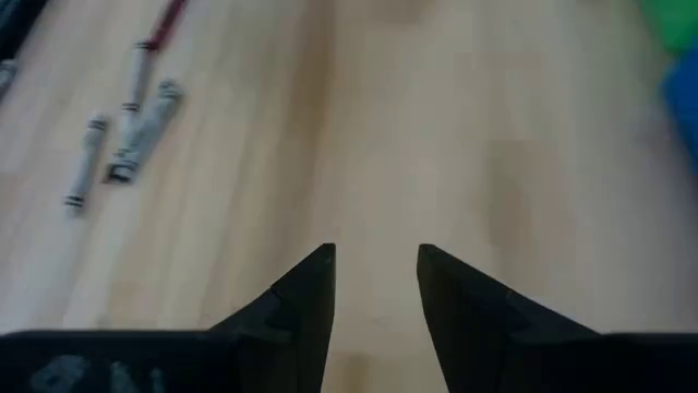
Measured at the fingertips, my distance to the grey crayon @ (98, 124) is 25.5 centimetres.
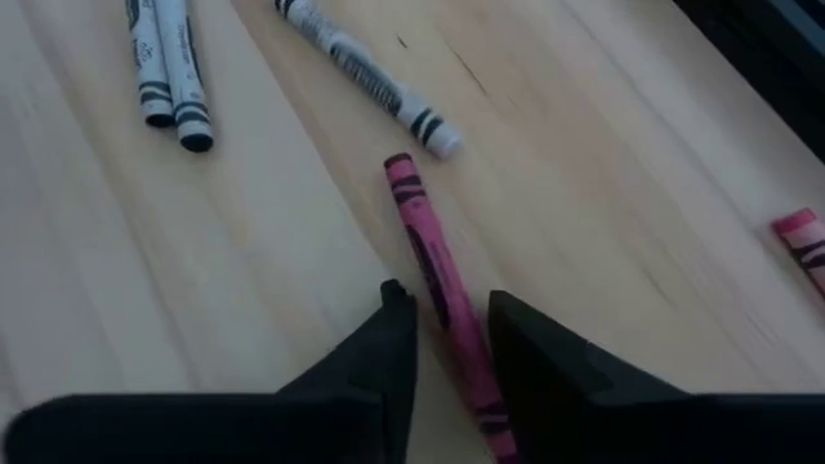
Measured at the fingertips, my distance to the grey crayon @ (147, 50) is 11.1 centimetres.
